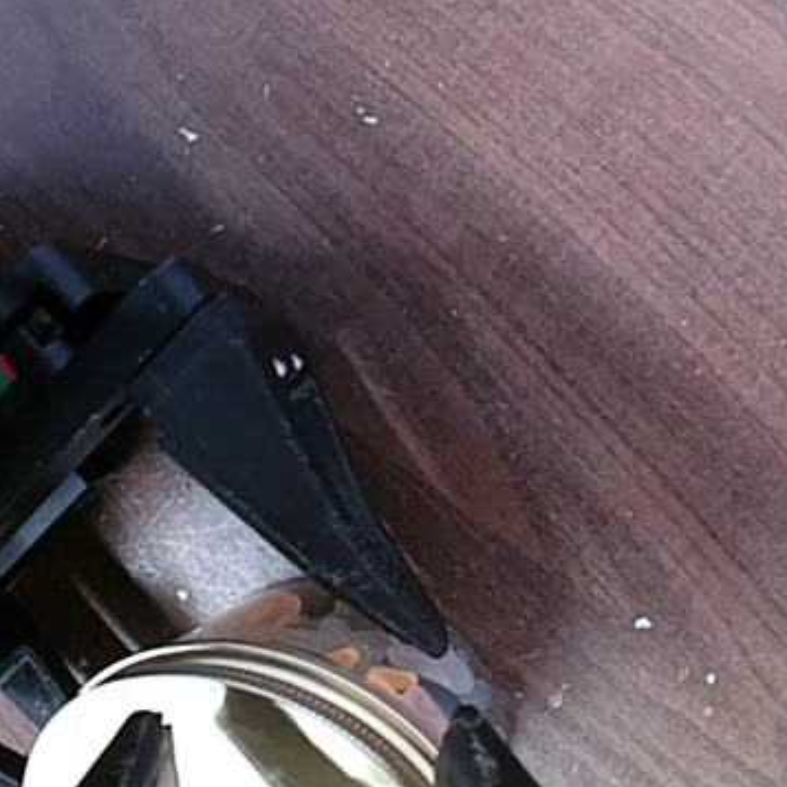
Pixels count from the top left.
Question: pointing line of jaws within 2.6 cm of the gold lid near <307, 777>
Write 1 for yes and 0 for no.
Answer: 1

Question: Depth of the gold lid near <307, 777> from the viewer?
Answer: 9.9 cm

